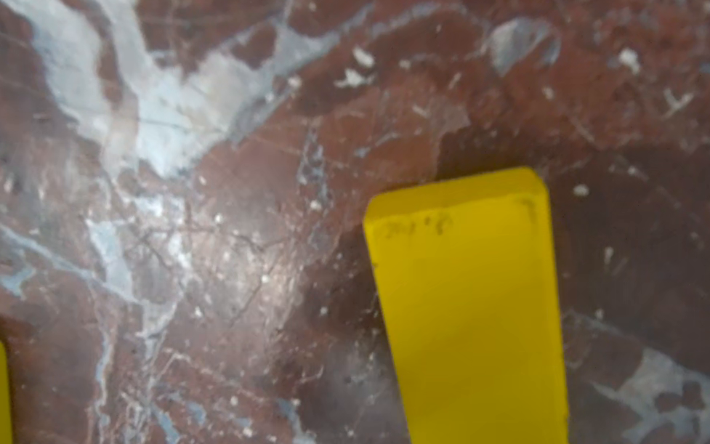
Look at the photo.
Pick the farther one: the outer yellow block at (476, 383) or the spot at pixel (291, 426).
Answer:
The spot at pixel (291, 426).
Give the 3D distance separating the outer yellow block at (476, 383) and the spot at pixel (95, 392).
Answer:
3.5 in.
depth check: the spot at pixel (550, 378) vs the spot at pixel (95, 392), which is farther
Answer:
The spot at pixel (95, 392).
The spot at pixel (550, 378) from the spot at pixel (102, 214), distance?
Answer:
3.6 in.
Work out how far the spot at pixel (666, 430) is from the spot at pixel (105, 269).
Answer:
4.9 in.
Calculate the distance from the spot at pixel (291, 426) to the spot at pixel (243, 163).
Answer:
2.3 in.
